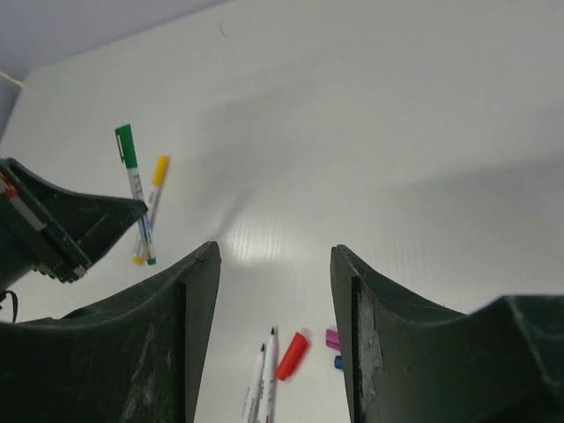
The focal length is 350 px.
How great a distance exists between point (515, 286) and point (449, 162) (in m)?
0.12

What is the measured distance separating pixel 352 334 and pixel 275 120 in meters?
0.34

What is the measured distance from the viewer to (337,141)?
366 millimetres

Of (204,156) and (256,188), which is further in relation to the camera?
(204,156)

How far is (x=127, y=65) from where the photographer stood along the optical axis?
571 millimetres

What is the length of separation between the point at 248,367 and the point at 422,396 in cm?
29.3

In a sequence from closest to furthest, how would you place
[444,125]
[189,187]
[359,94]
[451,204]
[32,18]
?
[451,204]
[444,125]
[359,94]
[189,187]
[32,18]

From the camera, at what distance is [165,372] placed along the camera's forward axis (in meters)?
0.09

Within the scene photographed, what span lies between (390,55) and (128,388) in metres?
0.40

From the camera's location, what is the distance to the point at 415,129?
0.34 meters

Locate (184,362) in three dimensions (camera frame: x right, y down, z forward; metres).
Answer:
(-0.031, 0.045, 0.101)

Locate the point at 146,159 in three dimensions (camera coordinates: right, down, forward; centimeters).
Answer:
(-19.4, -6.8, 47.3)

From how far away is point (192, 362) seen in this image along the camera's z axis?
0.11 m

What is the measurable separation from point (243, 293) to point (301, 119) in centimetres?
20.1

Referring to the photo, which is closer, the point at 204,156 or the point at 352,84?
the point at 352,84

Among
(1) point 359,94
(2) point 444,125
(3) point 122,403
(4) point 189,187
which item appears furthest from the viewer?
(4) point 189,187

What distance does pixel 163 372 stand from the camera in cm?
8.5

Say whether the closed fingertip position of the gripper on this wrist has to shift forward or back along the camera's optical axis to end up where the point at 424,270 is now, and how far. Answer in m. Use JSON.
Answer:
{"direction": "forward", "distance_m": 0.142}

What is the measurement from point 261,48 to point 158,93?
171mm

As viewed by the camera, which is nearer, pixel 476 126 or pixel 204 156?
pixel 476 126

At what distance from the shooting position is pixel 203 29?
0.52 metres

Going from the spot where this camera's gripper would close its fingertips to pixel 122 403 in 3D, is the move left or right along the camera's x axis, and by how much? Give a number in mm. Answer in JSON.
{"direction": "left", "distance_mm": 30}

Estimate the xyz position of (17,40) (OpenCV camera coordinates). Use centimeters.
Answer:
(-49.5, -30.8, 62.6)

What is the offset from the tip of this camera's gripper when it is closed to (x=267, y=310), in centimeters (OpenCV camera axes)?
(-1.7, 8.0, 18.2)

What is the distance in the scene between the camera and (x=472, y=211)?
11.53 inches

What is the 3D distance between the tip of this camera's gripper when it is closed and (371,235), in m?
0.19

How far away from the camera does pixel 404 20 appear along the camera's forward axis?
38.6cm
